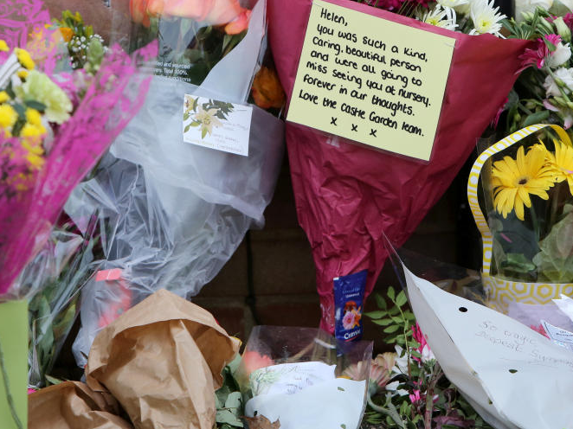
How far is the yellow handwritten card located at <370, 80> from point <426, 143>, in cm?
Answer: 8.5 cm
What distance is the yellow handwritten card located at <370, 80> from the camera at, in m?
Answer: 1.137 m
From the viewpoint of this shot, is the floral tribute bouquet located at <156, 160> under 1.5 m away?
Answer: yes
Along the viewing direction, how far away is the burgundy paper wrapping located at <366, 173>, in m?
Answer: 1.145 m
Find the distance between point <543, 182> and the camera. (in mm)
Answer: 1112 mm
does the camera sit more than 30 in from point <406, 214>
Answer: yes
